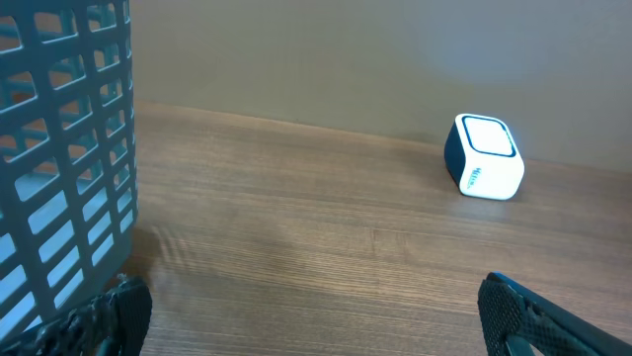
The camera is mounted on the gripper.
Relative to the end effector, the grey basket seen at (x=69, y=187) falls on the left.
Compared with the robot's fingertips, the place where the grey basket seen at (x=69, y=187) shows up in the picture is higher.
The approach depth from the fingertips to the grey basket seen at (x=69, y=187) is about 9.6 centimetres.
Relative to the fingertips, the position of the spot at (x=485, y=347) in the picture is lower.
